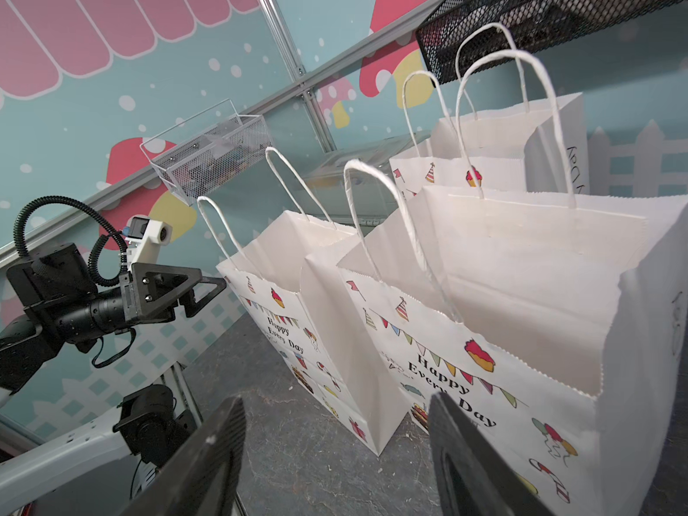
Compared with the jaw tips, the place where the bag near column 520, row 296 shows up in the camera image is higher.
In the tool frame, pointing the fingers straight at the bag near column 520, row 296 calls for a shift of 20 cm to the right and 9 cm down.
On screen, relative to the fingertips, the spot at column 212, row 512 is lower.
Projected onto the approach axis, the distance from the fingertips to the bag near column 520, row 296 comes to 20 cm.
